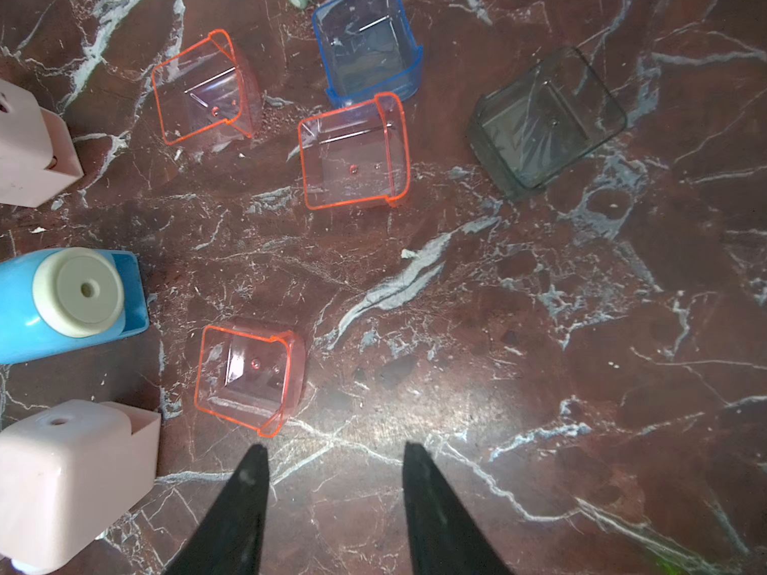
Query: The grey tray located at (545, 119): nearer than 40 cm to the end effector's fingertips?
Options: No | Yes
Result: Yes
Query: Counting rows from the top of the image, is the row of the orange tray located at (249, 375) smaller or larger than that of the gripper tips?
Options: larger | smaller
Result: smaller
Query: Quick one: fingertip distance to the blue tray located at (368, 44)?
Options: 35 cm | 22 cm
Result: 22 cm
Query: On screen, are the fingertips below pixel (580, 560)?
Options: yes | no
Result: no
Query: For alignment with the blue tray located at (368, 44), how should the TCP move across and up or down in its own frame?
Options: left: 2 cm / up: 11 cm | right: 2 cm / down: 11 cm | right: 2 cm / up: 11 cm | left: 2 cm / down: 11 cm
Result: right: 2 cm / up: 11 cm
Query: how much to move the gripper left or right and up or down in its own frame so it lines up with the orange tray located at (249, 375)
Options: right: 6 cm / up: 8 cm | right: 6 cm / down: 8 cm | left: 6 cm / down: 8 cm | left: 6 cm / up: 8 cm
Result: left: 6 cm / down: 8 cm
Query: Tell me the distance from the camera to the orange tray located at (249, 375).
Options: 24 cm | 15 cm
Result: 24 cm
